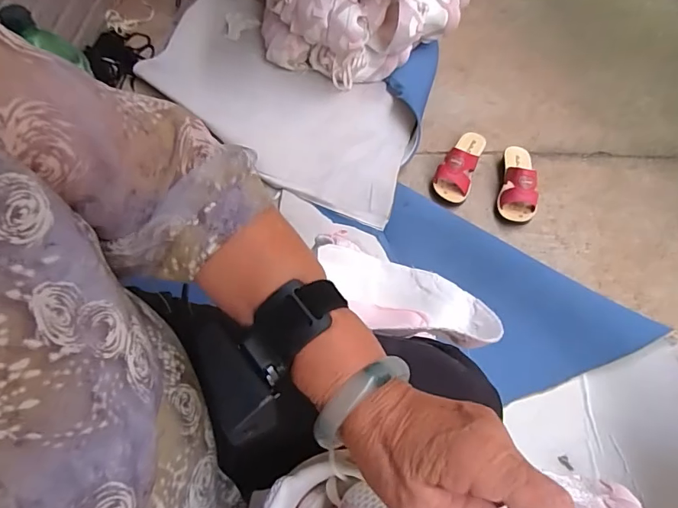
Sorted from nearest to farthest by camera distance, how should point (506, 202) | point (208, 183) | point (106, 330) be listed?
1. point (106, 330)
2. point (208, 183)
3. point (506, 202)

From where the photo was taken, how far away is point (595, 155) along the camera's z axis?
45.28 inches

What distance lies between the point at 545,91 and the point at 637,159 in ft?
0.997

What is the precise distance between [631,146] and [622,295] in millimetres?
471

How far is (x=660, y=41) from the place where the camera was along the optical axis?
57.10 inches

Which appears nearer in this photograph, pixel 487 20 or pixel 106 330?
pixel 106 330

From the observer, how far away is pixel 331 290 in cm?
27.5

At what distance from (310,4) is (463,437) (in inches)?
41.90

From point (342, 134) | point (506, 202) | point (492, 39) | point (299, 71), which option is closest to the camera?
point (506, 202)

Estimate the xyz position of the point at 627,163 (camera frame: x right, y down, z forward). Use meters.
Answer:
(0.733, -0.230, 1.145)

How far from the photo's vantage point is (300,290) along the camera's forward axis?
0.851 ft

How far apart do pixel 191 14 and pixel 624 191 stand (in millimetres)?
1279

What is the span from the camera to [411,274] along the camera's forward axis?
0.545 metres

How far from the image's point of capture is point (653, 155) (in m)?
1.170

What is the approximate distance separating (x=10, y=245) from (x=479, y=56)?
141.4 cm

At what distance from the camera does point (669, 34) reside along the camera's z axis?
1.468 m

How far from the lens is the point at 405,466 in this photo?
0.215 meters

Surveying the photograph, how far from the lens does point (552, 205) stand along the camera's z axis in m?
1.046

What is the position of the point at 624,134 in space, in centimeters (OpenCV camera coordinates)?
(75.7, -31.6, 119.2)

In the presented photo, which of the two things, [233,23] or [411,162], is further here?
[233,23]

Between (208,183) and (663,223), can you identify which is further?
(663,223)

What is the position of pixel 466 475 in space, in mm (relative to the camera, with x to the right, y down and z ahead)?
(58, 101, 204)

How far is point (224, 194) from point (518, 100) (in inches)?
47.22
